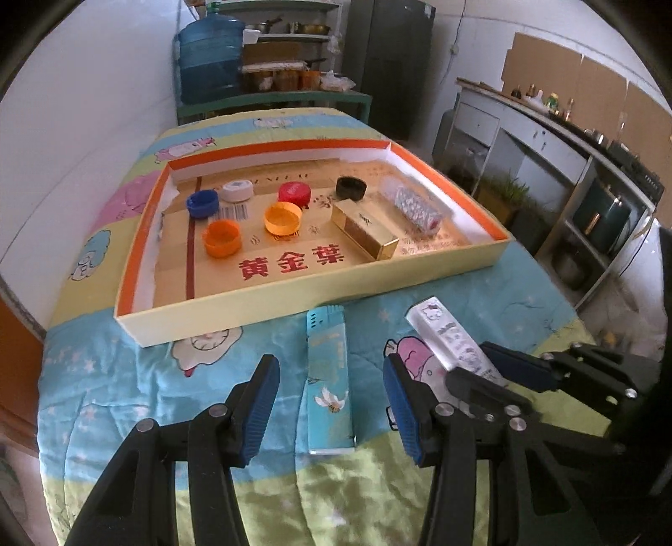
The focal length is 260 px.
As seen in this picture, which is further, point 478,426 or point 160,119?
point 160,119

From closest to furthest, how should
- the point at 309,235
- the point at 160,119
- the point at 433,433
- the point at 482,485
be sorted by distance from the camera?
1. the point at 433,433
2. the point at 482,485
3. the point at 309,235
4. the point at 160,119

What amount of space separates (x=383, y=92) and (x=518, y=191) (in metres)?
1.353

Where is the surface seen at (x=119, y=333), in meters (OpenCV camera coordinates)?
(-0.144, 0.027, 0.129)

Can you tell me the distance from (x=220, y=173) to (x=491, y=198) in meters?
1.303

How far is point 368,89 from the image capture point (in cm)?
153.9

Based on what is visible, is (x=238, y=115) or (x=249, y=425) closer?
(x=249, y=425)

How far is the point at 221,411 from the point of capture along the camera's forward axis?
0.073 m

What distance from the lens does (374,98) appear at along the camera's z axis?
5.307 feet

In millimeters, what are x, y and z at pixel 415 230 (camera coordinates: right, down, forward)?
(76, -58, 225)

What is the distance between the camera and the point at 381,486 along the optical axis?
3.85 inches

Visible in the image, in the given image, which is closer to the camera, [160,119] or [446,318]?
[446,318]

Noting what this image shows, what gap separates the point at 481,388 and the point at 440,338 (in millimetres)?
41

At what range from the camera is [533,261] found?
0.231 metres

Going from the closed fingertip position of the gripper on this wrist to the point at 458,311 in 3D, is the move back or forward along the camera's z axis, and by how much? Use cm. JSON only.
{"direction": "forward", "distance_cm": 4.0}

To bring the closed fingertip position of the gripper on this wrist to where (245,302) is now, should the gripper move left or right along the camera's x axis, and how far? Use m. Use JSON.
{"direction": "left", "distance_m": 0.044}

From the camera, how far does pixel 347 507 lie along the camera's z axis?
0.296ft

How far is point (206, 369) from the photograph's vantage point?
12.5cm

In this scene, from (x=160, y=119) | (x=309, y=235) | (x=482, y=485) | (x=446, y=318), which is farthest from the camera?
(x=160, y=119)

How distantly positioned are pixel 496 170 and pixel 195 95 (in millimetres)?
1484

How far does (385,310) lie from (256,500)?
13.4 cm

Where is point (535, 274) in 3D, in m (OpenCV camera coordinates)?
(0.221, -0.021, 0.216)

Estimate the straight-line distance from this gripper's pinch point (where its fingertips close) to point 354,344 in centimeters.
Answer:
2.2

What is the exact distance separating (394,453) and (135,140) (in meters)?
0.615

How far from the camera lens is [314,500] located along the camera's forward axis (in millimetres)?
92

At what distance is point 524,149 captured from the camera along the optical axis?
3.270 ft

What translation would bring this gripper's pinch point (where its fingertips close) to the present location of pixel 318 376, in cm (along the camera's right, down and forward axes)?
(-0.7, 0.8, -0.3)
